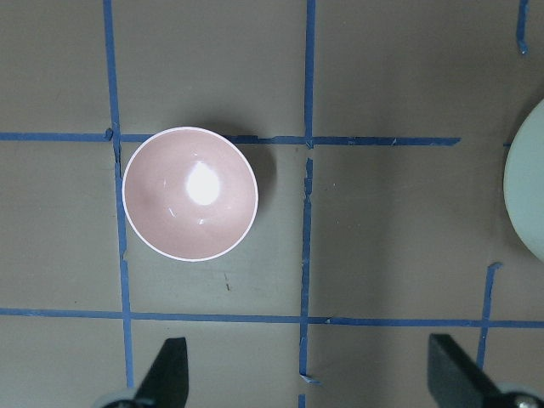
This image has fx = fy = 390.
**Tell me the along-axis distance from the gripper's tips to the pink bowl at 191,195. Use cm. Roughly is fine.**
34 cm in the pointing direction.

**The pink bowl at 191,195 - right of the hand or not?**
Nope.

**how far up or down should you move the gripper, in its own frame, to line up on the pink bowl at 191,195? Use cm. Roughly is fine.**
You'd move 3 cm up.

